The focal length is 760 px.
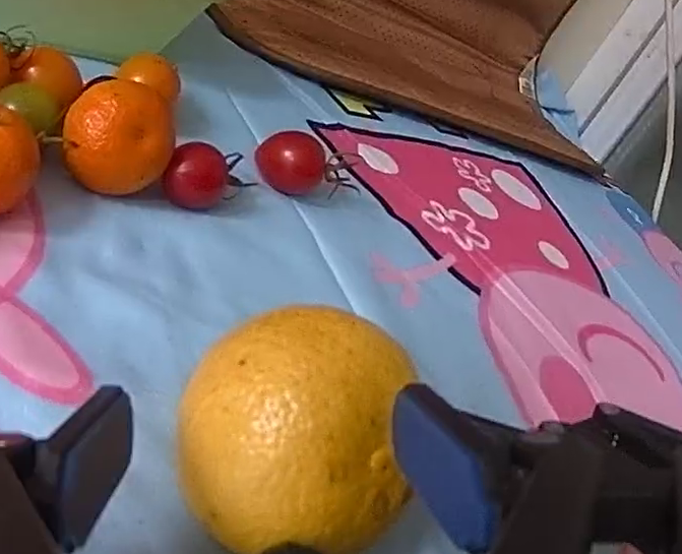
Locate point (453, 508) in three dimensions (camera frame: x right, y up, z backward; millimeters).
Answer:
(18, -37, -117)

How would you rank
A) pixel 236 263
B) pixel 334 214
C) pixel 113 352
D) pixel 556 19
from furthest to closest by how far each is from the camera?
pixel 556 19 > pixel 334 214 > pixel 236 263 > pixel 113 352

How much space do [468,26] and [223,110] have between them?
38.3 cm

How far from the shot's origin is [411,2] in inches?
24.64

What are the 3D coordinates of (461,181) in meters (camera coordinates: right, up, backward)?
(0.075, 0.058, -0.463)

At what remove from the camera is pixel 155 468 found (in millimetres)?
194

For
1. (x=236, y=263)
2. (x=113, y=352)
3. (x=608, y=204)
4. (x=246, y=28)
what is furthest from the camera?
(x=608, y=204)

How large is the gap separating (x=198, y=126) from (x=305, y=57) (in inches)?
5.80

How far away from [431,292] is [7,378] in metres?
0.20

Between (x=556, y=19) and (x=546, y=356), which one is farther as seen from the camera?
(x=556, y=19)

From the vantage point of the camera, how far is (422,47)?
0.64 m

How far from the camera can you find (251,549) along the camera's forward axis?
0.17 m

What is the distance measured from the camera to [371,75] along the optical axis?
497 mm

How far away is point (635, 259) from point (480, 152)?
14.3 cm

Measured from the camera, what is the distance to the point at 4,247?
0.22 meters

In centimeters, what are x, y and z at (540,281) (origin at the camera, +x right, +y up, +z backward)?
(11.1, -0.3, -41.1)

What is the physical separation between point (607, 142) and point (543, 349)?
529mm

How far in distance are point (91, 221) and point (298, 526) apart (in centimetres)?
13.9

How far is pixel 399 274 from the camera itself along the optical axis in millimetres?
334

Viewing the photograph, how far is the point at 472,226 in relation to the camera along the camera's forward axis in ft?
1.37

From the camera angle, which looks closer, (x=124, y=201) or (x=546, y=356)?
(x=124, y=201)

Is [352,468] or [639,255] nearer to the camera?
[352,468]

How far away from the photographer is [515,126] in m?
0.59
